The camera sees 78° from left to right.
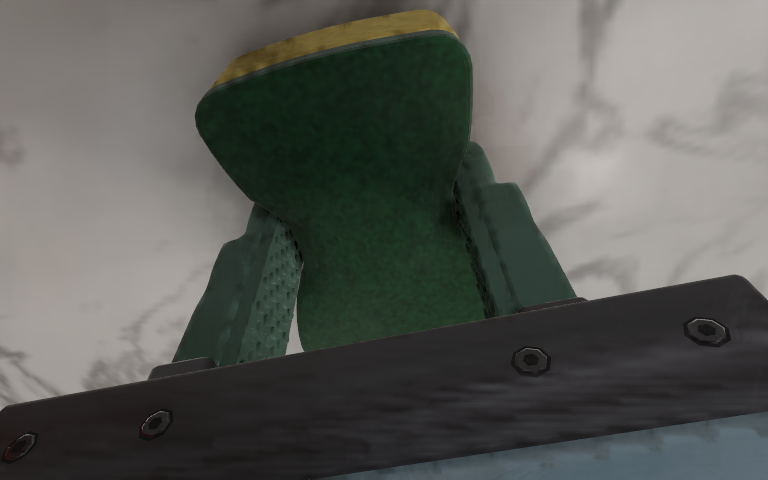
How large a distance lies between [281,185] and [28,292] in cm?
13.0

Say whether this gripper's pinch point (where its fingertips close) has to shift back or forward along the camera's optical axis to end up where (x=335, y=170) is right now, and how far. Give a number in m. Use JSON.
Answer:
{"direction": "back", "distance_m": 0.035}

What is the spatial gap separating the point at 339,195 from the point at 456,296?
0.160ft

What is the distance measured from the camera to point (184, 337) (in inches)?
3.86

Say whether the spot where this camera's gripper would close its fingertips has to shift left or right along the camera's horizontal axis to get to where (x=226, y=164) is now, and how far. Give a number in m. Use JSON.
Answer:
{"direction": "left", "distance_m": 0.035}

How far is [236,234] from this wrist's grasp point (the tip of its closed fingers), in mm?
53

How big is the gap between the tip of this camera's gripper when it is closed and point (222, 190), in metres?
0.050

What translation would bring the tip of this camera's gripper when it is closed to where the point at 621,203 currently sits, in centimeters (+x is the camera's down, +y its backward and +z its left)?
(0.3, -1.0, -8.5)

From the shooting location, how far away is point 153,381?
0.071 metres

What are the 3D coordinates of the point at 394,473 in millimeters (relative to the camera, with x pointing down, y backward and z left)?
(25, -51, -1)

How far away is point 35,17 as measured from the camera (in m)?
0.126

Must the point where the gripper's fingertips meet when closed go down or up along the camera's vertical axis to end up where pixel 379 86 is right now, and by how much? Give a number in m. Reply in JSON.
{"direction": "up", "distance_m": 0.018}

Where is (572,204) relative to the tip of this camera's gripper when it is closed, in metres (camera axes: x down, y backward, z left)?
(0.004, -0.010, -0.068)

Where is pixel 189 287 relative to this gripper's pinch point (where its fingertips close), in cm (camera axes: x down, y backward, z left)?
(3.4, -2.9, 7.1)

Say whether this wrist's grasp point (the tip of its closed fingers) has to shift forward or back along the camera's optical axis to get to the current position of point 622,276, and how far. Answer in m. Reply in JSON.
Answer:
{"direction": "forward", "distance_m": 0.029}

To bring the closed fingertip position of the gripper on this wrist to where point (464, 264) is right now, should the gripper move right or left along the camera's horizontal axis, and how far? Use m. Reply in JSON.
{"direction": "right", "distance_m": 0.027}

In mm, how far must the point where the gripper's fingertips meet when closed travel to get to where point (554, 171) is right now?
59

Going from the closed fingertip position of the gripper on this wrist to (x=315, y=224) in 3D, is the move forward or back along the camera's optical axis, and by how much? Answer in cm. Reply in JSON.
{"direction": "back", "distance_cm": 2.5}

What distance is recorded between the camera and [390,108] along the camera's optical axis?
0.109 metres

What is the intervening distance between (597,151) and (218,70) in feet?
0.386
